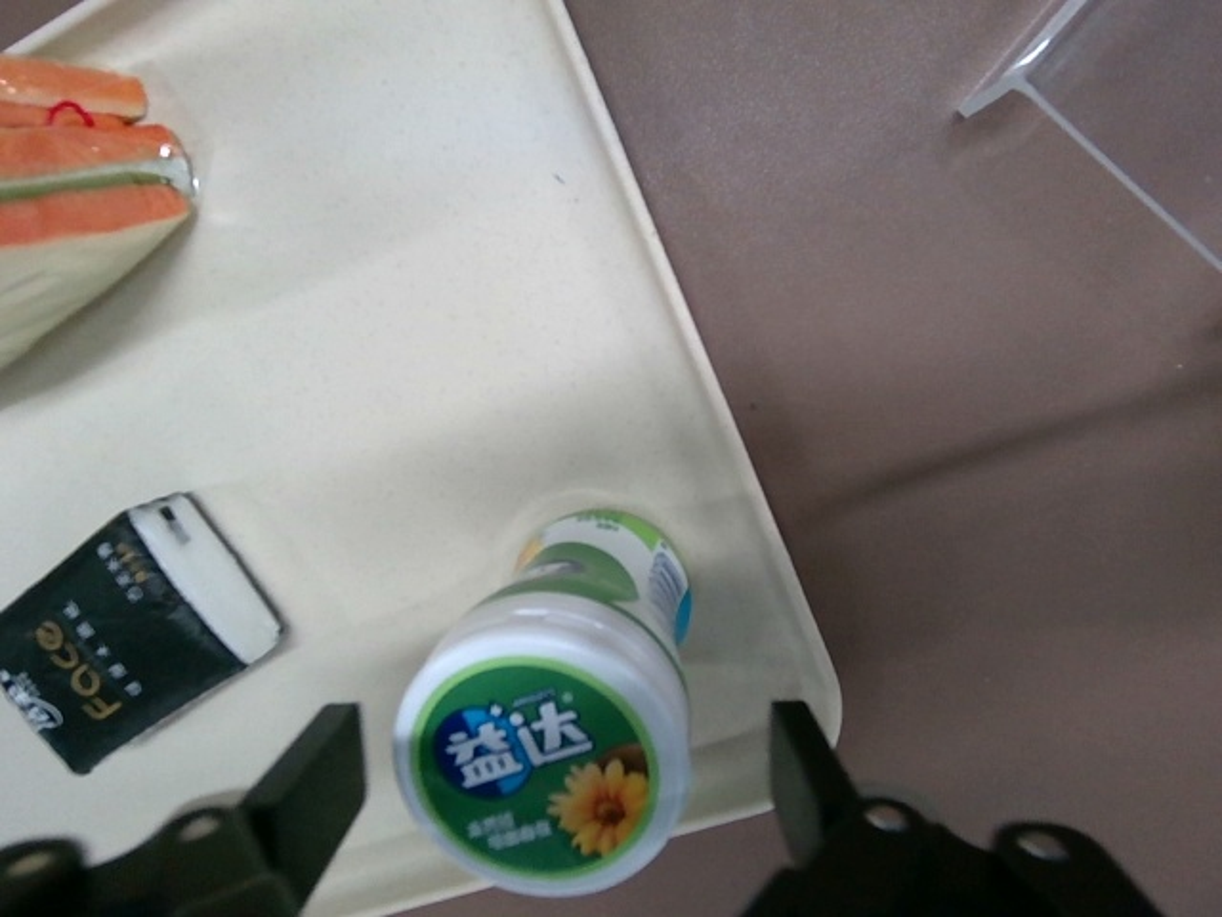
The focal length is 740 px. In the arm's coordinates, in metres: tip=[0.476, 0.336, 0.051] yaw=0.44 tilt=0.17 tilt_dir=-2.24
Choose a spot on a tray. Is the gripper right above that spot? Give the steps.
Tray: pixel (413, 344)
Where the gripper would land: (573, 712)
Gap right in the picture ≈ -0.055 m
Gap up in the picture ≈ 0.075 m
Picture right, in the arm's axes = (cos(yaw), sin(yaw)) = (cos(0.44), sin(0.44)) = (0.905, 0.426)
Picture up, in the arm's axes = (-sin(yaw), cos(yaw)) = (-0.426, 0.905)
Move = gap right × picture right + gap up × picture up = -0.055 × (0.905, 0.426) + 0.075 × (-0.426, 0.905) = (-0.082, 0.044) m
Goal = tip + move = (0.476, 0.336) + (-0.082, 0.044) = (0.394, 0.380) m
Distance to move = √((-0.082)² + 0.044²) = 0.093 m
Lined up (within 0.02 m)? 0.093 ≥ 0.02, so no
